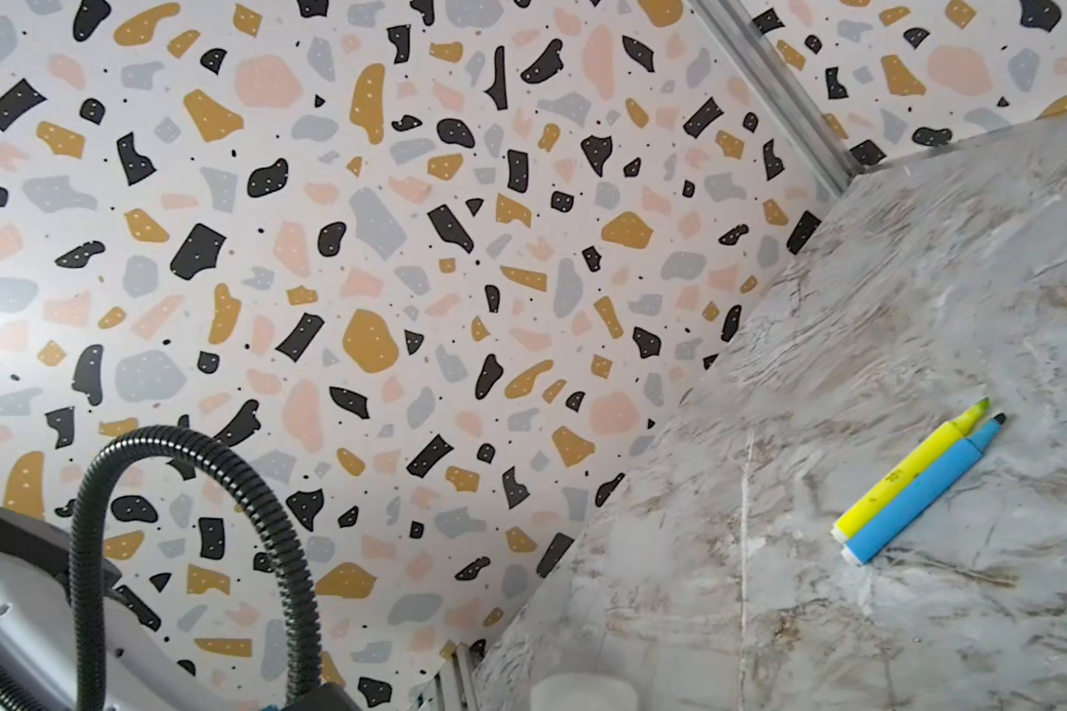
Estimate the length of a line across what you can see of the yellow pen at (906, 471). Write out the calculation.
Real size ≈ 12.4 cm
Opposite edges: (833, 536), (987, 400)
Size in pixels = √((987 − 833)² + (536 − 400)²) = 205 px
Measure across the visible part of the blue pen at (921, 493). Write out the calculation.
Real size ≈ 12.3 cm
Opposite edges: (848, 561), (1005, 415)
Size in pixels = √((1005 − 848)² + (561 − 415)²) = 214 px
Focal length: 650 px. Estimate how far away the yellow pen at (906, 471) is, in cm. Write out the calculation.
Distance from the camera = focal length × real size ÷ size in pixels = 650 × 12.4 ÷ 205 = 39.3 cm
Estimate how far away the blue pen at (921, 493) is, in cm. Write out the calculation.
Distance from the camera = focal length × real size ÷ size in pixels = 650 × 12.3 ÷ 214 = 37.4 cm
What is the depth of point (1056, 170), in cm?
50.8
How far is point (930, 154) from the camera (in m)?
0.714
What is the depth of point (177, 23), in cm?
63.8
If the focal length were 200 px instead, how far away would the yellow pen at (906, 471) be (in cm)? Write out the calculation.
Distance from the camera = focal length × real size ÷ size in pixels = 200 × 12.4 ÷ 205 = 12.1 cm
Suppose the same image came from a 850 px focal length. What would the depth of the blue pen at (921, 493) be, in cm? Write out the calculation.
Distance from the camera = focal length × real size ÷ size in pixels = 850 × 12.3 ÷ 214 = 48.9 cm
